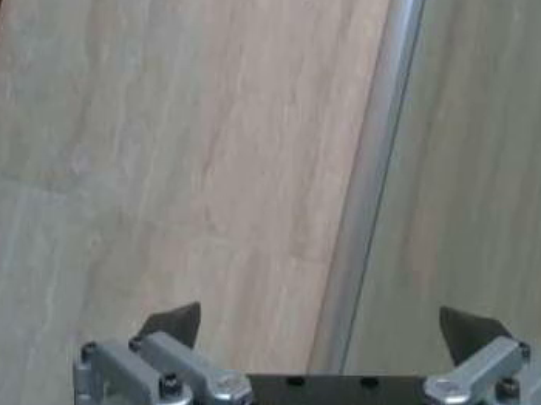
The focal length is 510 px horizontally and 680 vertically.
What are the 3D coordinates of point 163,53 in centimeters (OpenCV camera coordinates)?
(-11.7, -12.4, 55.7)

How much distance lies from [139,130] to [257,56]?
0.538 feet

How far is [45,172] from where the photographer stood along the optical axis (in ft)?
1.66

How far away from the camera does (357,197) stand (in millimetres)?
741

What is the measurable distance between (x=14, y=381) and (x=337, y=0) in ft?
1.68

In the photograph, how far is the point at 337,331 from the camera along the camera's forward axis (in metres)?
0.73

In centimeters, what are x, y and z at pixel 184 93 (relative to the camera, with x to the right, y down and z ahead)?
(-9.7, -9.4, 57.9)

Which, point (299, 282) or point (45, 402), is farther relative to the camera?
point (299, 282)

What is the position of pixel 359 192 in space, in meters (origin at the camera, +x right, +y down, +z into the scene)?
(0.131, -0.012, 0.741)

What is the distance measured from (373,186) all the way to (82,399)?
0.61 m

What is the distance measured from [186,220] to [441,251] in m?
0.33

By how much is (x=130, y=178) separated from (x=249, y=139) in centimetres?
15.3

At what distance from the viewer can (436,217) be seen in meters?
0.68

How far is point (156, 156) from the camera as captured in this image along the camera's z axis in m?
0.57

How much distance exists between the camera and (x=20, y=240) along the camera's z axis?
50.5cm

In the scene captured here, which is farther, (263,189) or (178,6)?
(263,189)

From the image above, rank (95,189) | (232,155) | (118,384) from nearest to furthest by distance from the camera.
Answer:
1. (118,384)
2. (95,189)
3. (232,155)

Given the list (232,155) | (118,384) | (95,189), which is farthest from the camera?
(232,155)

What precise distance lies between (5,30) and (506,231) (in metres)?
0.57

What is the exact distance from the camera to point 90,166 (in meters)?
0.53

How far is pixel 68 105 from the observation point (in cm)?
50.9

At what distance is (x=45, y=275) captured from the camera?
1.715ft

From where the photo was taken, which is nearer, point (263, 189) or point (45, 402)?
point (45, 402)
